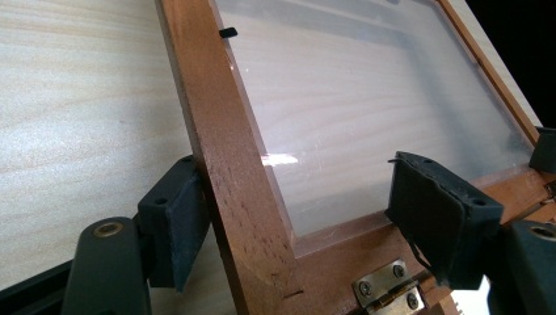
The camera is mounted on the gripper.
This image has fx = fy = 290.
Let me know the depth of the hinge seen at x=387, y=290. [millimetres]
80 mm.

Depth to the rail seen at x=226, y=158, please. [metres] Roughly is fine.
0.08 m.

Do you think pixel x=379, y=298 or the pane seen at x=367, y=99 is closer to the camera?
Pixel x=379, y=298.

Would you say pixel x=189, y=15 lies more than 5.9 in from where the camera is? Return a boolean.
False

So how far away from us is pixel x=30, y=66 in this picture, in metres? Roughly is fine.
0.11 m.

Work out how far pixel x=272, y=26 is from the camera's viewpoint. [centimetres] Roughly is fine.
19 cm.

